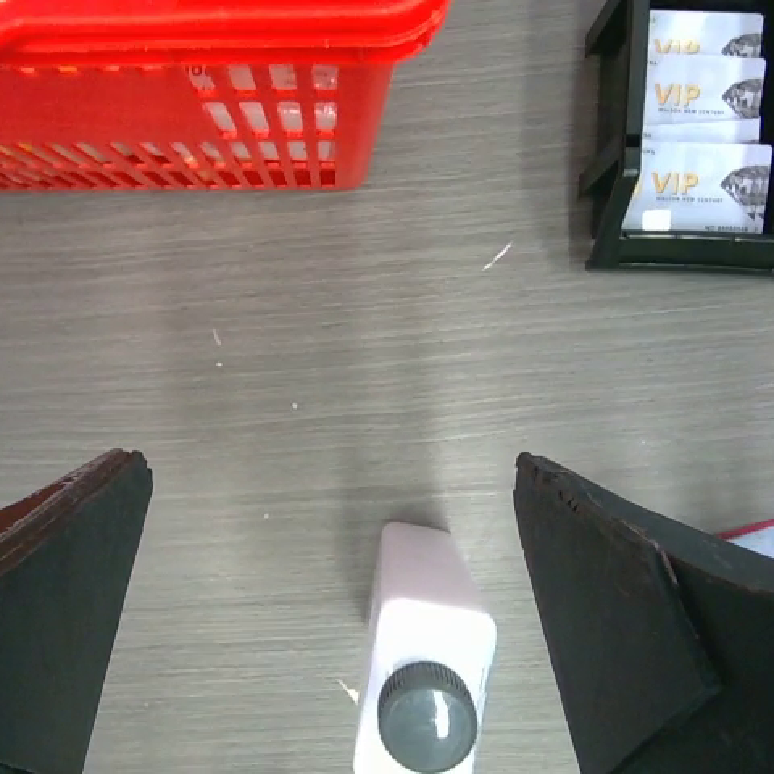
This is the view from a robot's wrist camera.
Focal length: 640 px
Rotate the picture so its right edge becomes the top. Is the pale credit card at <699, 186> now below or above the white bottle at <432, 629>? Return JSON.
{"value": "above"}
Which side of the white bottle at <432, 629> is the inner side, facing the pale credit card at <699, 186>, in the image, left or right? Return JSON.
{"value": "right"}
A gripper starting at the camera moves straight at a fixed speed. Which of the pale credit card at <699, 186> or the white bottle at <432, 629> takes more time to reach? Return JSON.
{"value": "the pale credit card"}
